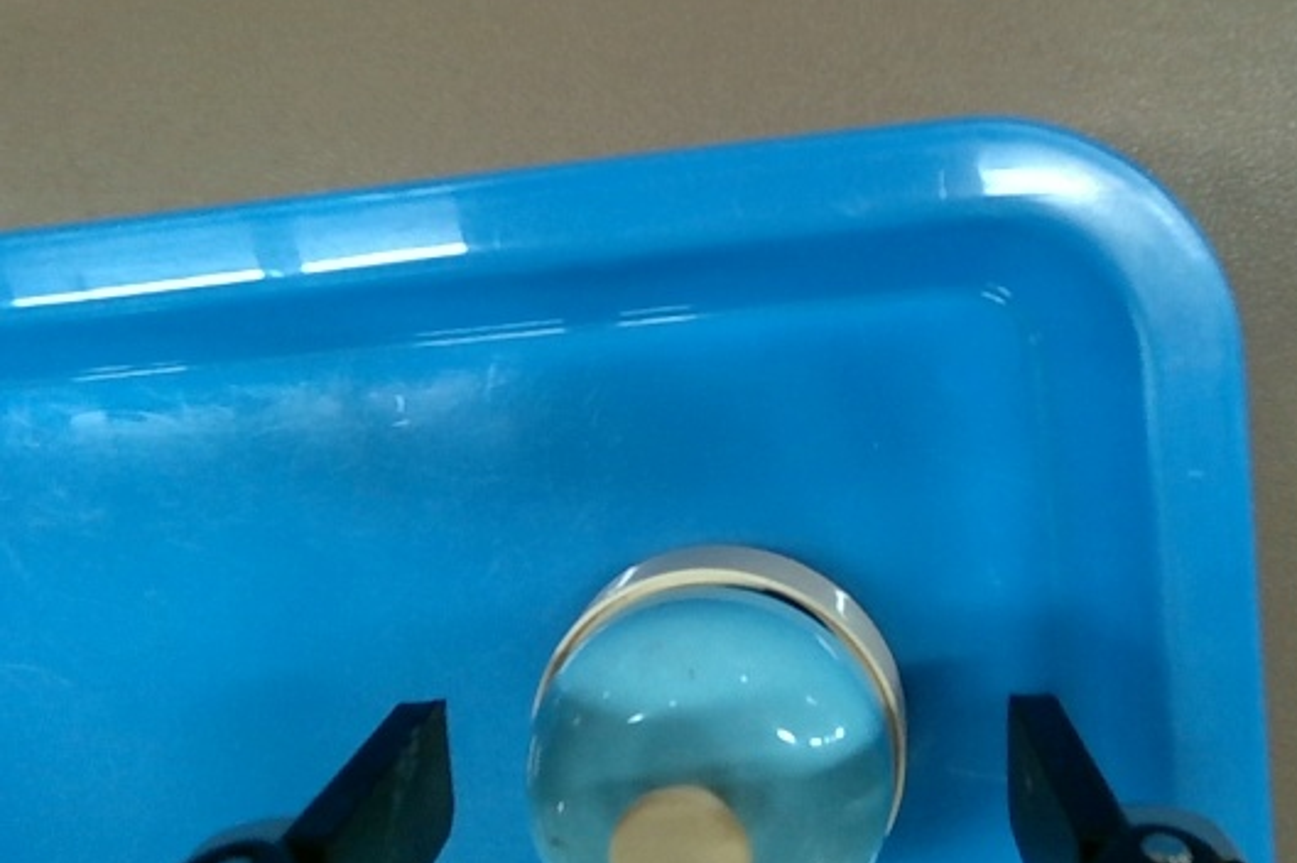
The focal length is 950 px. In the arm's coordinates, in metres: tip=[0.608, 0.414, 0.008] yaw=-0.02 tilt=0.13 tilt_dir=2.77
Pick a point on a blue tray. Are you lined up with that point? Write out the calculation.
Blue tray: at (736, 194)
Going straight down, the gripper lands at: (727, 714)
Gap right in the picture: about 0.007 m
Gap up in the picture: about 0.086 m
Picture right, in the arm's axes = (cos(yaw), sin(yaw)) = (cos(-0.02), sin(-0.02)) = (1.000, -0.020)
Picture up, in the arm's axes = (-sin(yaw), cos(yaw)) = (0.020, 1.000)
Move = gap right * picture right + gap up * picture up = 0.007 * (1.000, -0.020) + 0.086 * (0.020, 1.000) = (0.009, 0.086) m
Goal = tip + move = (0.608, 0.414) + (0.009, 0.086) = (0.617, 0.500) m
Length of the move = sqrt(0.009^2 + 0.086^2) = 0.086 m
Lined up (within 0.02 m)? 0.086 >= 0.02, so no
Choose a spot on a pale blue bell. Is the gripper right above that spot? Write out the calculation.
Pale blue bell: at (717, 753)
Going straight down, the gripper lands at: (727, 714)
Gap right in the picture: about 0.004 m
Gap up in the picture: about 0.006 m (measured in the arm's xy plane; from this camera angle, the point appears below the landing spot)
Picture right, in the arm's axes = (cos(yaw), sin(yaw)) = (cos(-0.02), sin(-0.02)) = (1.000, -0.020)
Picture up, in the arm's axes = (-sin(yaw), cos(yaw)) = (0.020, 1.000)
Move = gap right * picture right + gap up * picture up = 0.004 * (1.000, -0.020) + 0.006 * (0.020, 1.000) = (0.004, 0.006) m
Goal = tip + move = (0.608, 0.414) + (0.004, 0.006) = (0.612, 0.420) m
Length of the move = sqrt(0.004^2 + 0.006^2) = 0.007 m
Lined up (within 0.02 m)? 0.007 < 0.02, so yes
